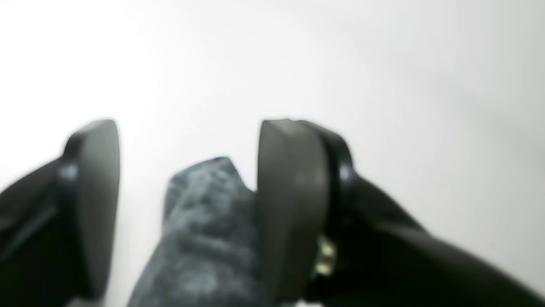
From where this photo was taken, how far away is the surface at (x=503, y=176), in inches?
The surface at (x=503, y=176) sits about 8.2 in away.
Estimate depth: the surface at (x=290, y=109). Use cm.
It's about 16.6 cm away.
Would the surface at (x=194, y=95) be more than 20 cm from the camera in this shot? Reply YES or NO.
NO.
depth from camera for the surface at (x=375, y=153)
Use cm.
17.9 cm, roughly.
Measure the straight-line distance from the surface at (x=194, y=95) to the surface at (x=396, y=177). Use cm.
My estimate is 8.6 cm.
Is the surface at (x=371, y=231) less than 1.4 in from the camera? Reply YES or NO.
NO.
